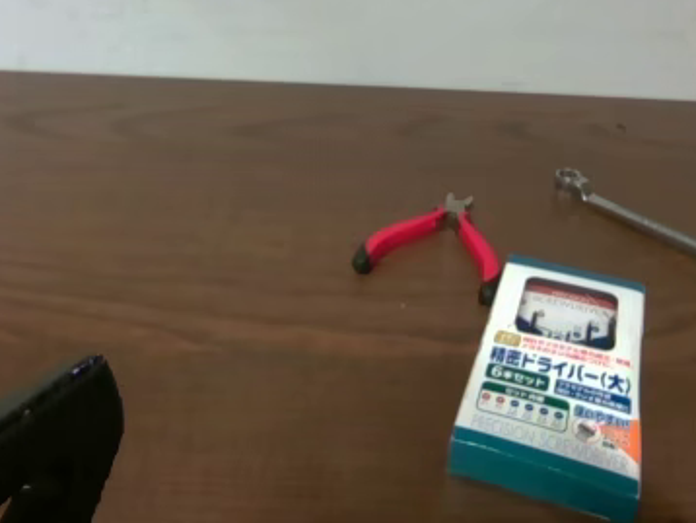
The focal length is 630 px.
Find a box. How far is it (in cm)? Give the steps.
Location: (553, 382)
Edges: (473, 365), (639, 407)
Size in pixels = sqrt((639 - 473)^2 + (407 - 365)^2) = 171 px
Real size: about 7.4 cm
Distance from the camera = focal length * real size / size in pixels = 630 * 7.4 / 171 = 27.3 cm
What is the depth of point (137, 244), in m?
0.394
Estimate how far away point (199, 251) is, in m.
0.391
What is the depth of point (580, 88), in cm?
61.3
